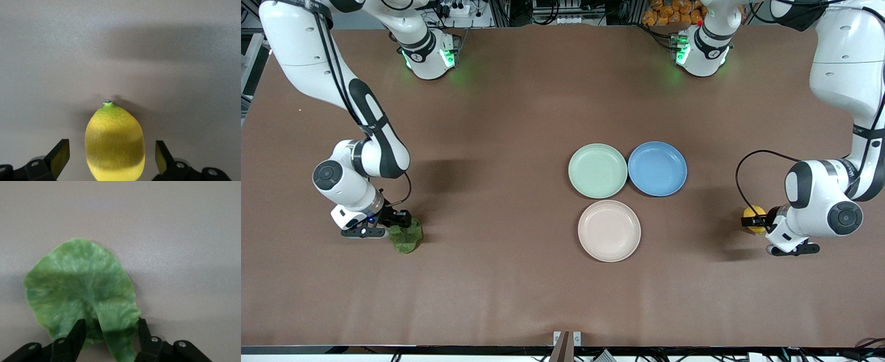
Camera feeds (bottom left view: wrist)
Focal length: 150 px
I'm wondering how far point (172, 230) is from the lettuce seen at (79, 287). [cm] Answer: Around 11.5 cm
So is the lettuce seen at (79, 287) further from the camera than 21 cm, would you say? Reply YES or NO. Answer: NO
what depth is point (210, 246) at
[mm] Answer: Around 156 mm
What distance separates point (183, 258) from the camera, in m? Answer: Around 0.155 m
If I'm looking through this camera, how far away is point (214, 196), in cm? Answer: Around 15.7 cm
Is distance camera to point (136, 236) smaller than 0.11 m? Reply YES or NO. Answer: NO
